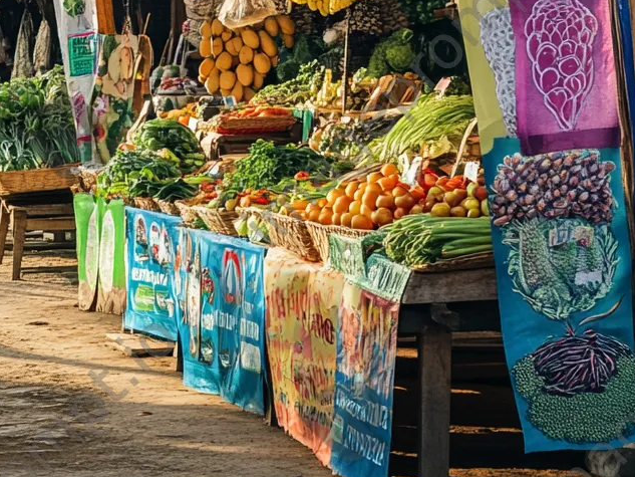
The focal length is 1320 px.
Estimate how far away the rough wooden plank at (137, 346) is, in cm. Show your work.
Opposite edges: (107, 339), (176, 346)
Physical span: about 37.9 cm
Span in the image = sqrt((176 - 107)^2 + (346 - 339)^2) = 69 px
Depth = focal length * physical span / span in the image = 1320 * 37.9 / 69 = 725.0 cm
